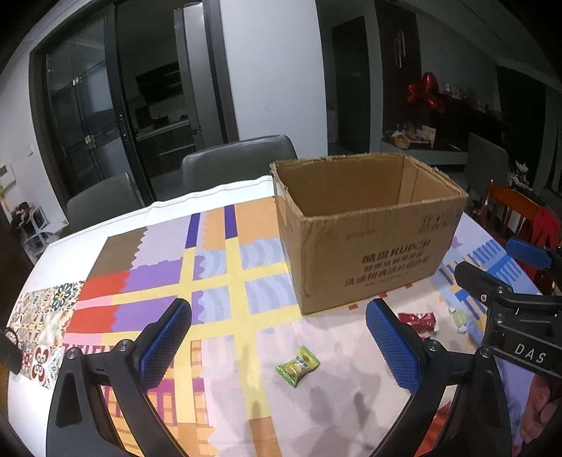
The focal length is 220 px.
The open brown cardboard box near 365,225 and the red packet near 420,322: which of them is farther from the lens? The red packet.
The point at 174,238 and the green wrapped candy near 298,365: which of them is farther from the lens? The point at 174,238.
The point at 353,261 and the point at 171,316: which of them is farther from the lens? The point at 353,261.
